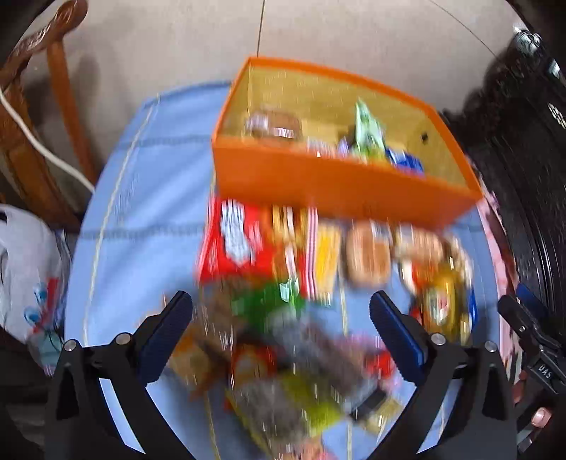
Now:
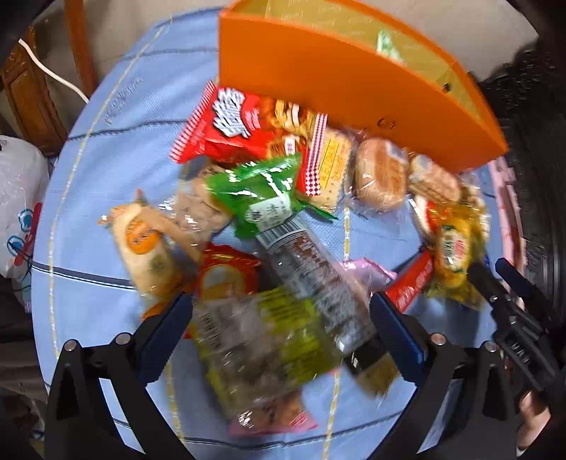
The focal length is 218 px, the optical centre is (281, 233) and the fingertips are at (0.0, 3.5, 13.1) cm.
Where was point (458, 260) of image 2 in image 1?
[443, 315]
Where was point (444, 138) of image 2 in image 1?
[424, 205]
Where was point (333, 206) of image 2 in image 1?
[330, 292]
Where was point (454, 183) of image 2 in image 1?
[437, 243]
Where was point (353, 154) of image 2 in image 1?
[343, 243]
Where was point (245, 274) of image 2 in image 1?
[266, 361]
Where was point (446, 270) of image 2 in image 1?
[433, 325]
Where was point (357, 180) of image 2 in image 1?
[349, 265]
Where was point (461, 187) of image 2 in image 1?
[443, 244]
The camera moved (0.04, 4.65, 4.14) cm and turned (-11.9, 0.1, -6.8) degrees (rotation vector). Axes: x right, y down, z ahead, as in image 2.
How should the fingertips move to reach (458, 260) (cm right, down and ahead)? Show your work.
Match in image 1: (443, 315)
Lens distortion: too large to triangulate
Depth by eye ≈ 15.6 cm
Right of the camera ≈ 16.9 cm
Down from the camera ≈ 2.6 cm
From the fingertips = (right, down, depth) - fingertips = (16.9, 2.6, 15.6) - (0.0, 3.5, 13.1) = (16.9, -0.9, 2.5) cm
Between the fingers? no
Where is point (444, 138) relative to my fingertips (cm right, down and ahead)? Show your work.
Match in image 1: (424, 205)
Lens distortion: too large to triangulate
Depth by eye ≈ 17.3 cm
Right of the camera ≈ 18.1 cm
Down from the camera ≈ -10.5 cm
From the fingertips = (right, down, depth) - fingertips = (18.1, -10.5, 17.3) - (0.0, 3.5, 13.1) = (18.1, -14.0, 4.2) cm
Between the fingers? no
